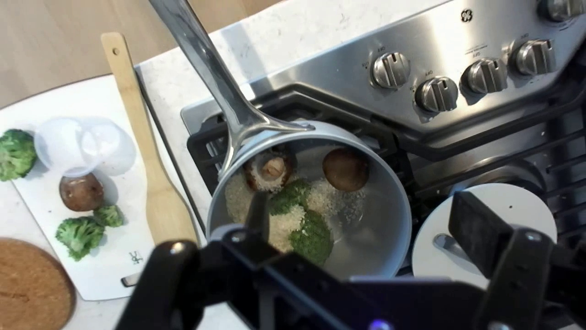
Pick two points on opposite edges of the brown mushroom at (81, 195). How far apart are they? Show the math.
Actual size ~ 4.3 cm
Edges: (79, 177), (84, 211)
Size in pixels = sqrt((84 - 79)**2 + (211 - 177)**2) = 34 px
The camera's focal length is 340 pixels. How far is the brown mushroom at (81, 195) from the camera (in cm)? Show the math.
Depth = focal length * actual size / size in pixels = 340 * 4.3 / 34 = 43.0 cm
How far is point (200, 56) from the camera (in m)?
0.269
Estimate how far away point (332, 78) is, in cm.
42.9
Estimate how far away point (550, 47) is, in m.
0.389
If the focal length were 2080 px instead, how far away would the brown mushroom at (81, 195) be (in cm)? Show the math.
Depth = focal length * actual size / size in pixels = 2080 * 4.3 / 34 = 263.1 cm
